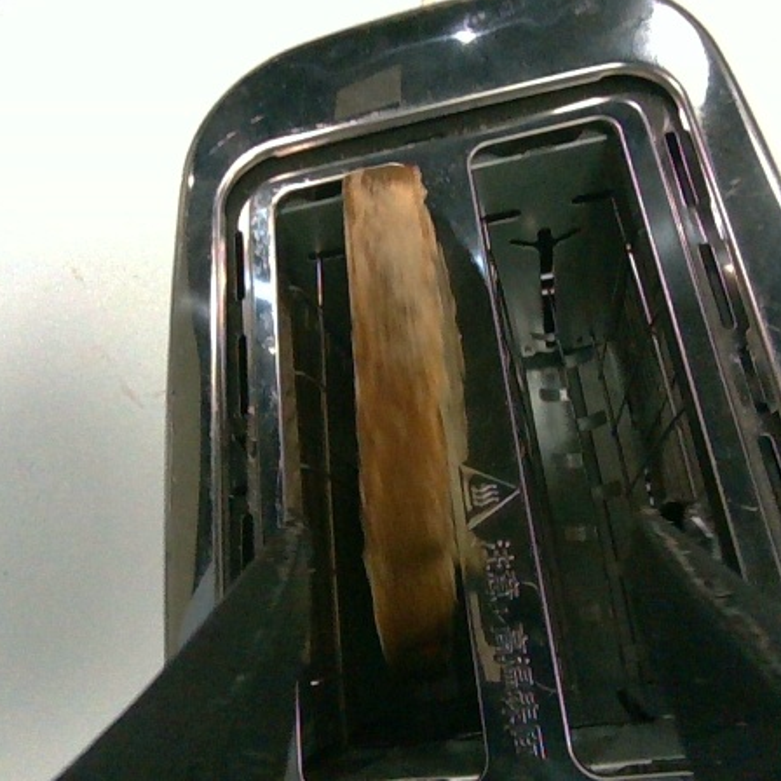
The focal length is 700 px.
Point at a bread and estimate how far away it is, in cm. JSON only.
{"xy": [403, 450], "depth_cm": 12.6}
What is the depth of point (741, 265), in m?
0.150
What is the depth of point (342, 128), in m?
0.188
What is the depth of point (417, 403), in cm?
12.8
